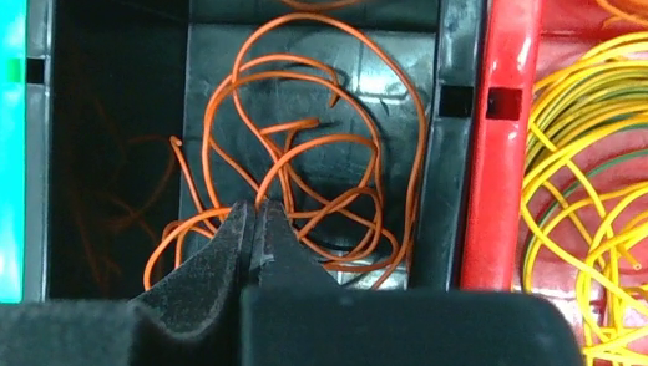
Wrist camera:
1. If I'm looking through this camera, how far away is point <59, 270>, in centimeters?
about 15.5 cm
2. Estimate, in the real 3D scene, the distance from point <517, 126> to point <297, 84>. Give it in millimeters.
about 105 mm
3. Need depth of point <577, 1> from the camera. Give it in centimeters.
about 12.4 cm
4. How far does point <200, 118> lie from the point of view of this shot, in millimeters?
about 214 mm
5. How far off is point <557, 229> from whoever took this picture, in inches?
about 7.3 in
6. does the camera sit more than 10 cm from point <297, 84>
yes
